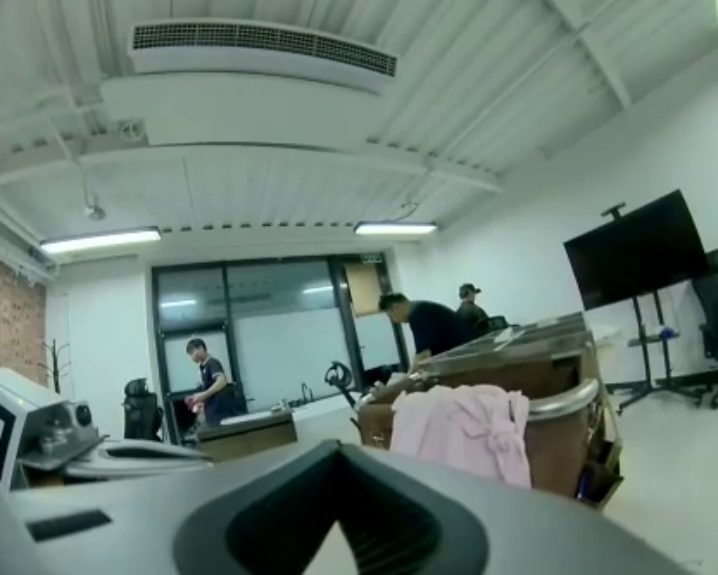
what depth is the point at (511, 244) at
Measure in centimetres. 328 centimetres
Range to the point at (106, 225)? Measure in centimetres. 216 centimetres
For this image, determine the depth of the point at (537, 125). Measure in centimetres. 237 centimetres
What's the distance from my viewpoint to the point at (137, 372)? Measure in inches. 92 inches
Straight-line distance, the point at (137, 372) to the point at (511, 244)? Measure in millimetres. 4984 millimetres
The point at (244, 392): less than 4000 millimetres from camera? yes
